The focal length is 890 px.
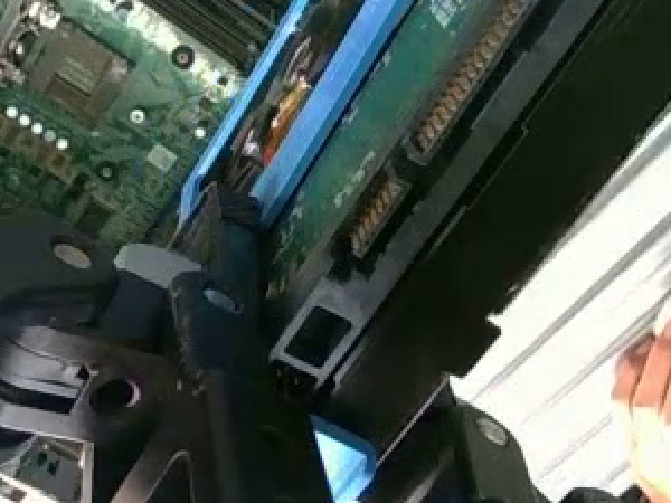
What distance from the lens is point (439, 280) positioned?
4.60 inches

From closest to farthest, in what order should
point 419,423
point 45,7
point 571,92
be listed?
point 571,92
point 419,423
point 45,7

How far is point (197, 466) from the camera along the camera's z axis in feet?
0.28

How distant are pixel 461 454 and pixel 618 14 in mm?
58

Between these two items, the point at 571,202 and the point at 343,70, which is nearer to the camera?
the point at 571,202

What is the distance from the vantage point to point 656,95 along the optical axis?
107 millimetres

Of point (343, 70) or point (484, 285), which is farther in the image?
point (343, 70)

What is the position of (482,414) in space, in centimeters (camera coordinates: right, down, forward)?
(2.1, 2.4, 12.9)

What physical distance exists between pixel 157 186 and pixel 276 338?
1.202ft

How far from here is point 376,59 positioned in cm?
13.7

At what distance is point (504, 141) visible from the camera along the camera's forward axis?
0.359ft

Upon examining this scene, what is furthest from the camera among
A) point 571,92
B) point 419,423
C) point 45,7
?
point 45,7

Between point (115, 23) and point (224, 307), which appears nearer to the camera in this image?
point (224, 307)

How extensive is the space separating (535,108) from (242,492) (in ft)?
0.19

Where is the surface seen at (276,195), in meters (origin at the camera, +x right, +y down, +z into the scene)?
(-0.010, -0.009, 0.147)

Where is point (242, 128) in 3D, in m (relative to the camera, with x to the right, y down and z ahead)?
(-0.021, -0.027, 0.198)

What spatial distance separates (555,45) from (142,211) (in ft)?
1.30

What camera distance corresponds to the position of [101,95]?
0.45 meters

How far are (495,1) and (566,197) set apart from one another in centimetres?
2.5

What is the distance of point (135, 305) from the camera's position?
11.7 cm

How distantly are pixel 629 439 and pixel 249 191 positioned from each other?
45.5 centimetres

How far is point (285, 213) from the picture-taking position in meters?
0.14

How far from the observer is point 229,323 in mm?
114
